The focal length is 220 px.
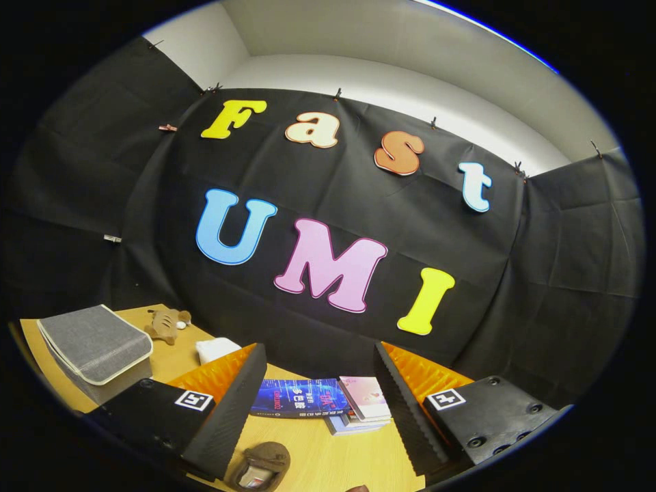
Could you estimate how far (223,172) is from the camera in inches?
34.42

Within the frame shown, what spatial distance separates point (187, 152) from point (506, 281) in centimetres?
166.9

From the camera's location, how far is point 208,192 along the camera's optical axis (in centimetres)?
87.1

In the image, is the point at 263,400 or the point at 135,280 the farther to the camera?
the point at 135,280

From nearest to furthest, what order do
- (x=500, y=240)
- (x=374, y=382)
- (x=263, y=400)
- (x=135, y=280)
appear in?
(x=263, y=400), (x=374, y=382), (x=500, y=240), (x=135, y=280)

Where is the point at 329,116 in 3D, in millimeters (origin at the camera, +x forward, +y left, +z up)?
(859, -7, 675)

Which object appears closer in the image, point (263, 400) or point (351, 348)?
point (263, 400)

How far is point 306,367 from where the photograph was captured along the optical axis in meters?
0.77

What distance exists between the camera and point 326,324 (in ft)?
2.56

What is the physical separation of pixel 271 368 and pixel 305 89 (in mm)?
1470

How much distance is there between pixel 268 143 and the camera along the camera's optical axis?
867 mm

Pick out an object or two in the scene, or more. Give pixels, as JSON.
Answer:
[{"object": "brown shoe", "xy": [259, 467]}, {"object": "grey storage box", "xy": [94, 348]}, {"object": "tabletop", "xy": [318, 458]}]

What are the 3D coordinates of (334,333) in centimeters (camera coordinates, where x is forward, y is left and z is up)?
(77.6, -2.5, -37.1)

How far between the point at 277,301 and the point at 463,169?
994 mm

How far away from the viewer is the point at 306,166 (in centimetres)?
84.1

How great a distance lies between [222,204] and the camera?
857 millimetres

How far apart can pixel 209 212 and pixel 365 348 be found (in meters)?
0.90

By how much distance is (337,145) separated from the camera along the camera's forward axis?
32.98 inches
